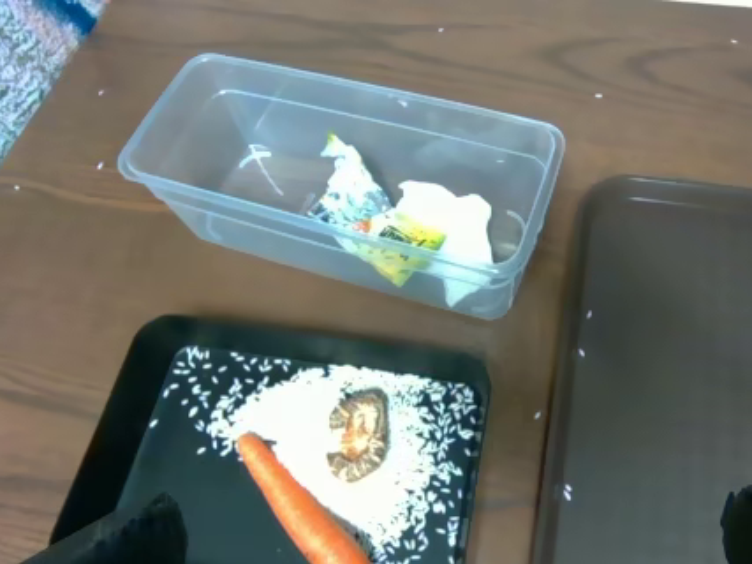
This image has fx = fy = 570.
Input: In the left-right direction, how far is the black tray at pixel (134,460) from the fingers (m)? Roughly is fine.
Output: 0.24 metres to the left
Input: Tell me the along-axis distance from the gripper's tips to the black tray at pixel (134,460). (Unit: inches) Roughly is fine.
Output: 10 inches
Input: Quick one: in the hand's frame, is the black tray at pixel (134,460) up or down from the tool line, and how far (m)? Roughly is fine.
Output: 0.21 metres down
